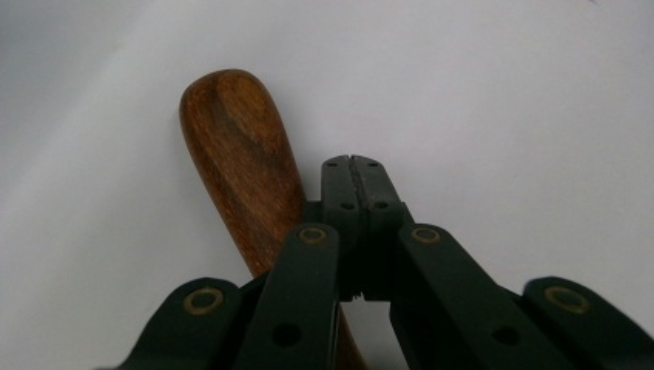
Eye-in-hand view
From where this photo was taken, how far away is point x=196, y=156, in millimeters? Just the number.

103

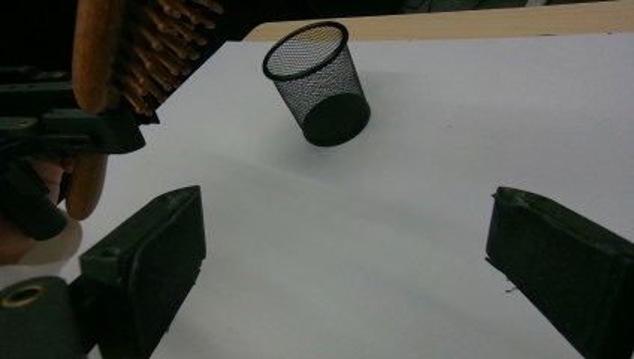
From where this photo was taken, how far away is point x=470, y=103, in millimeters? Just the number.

322

